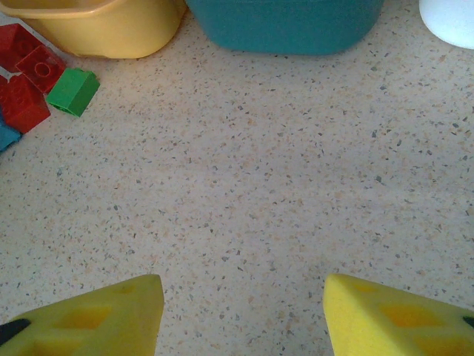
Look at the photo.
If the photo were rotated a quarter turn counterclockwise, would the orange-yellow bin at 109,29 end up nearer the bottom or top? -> bottom
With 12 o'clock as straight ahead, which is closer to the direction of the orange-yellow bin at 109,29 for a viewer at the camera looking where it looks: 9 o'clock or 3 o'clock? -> 9 o'clock
